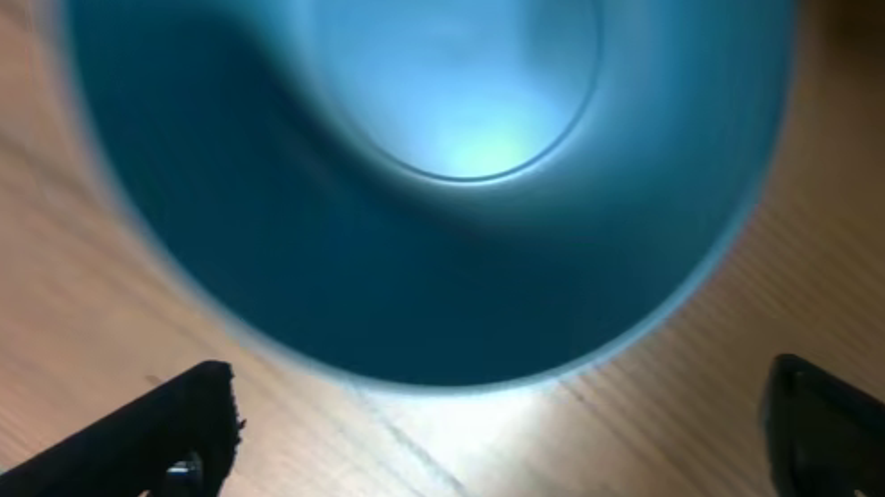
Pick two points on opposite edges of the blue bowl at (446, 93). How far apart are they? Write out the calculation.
Actual span ~ 16.5 cm
Edge pixels: (88, 124), (778, 124)
Span in pixels = 778 - 88 = 690 px
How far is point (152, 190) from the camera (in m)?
0.16
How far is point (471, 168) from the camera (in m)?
0.20
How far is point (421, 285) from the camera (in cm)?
17.7
